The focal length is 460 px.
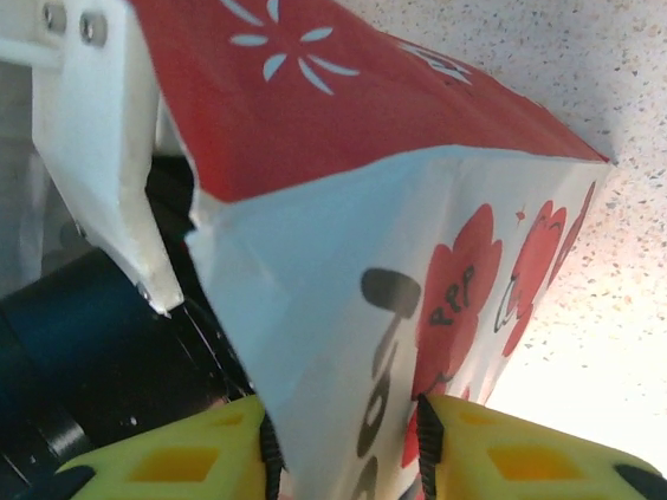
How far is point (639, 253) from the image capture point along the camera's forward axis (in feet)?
0.79

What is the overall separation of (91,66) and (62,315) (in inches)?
2.26

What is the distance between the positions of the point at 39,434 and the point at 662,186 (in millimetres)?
276

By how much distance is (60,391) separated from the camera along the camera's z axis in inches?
4.09

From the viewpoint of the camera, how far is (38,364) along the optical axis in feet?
0.34

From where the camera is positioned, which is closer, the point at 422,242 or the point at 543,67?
the point at 422,242

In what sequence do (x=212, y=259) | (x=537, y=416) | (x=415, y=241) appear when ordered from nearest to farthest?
(x=212, y=259) < (x=415, y=241) < (x=537, y=416)

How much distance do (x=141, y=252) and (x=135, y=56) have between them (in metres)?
0.04

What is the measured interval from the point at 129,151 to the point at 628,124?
24.8cm

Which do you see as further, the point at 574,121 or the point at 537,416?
the point at 537,416

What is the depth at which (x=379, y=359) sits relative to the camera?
0.08 meters

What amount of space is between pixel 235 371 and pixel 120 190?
54 millimetres

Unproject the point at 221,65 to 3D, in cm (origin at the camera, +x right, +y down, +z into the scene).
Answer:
(-1.6, -2.6, 6.6)

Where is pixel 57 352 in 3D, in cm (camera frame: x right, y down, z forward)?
(-6.3, 2.3, 10.6)

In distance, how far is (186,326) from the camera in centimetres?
11.4

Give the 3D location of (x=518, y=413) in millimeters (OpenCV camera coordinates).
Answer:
(117, 103, 290)

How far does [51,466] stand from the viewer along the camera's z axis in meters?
0.10

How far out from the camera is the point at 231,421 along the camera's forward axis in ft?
0.25

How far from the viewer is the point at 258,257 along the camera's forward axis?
2.22 inches

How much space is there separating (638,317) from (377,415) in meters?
0.23

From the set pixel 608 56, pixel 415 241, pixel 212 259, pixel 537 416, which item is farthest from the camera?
pixel 537 416

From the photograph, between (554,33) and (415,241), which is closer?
(415,241)

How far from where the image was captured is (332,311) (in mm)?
65
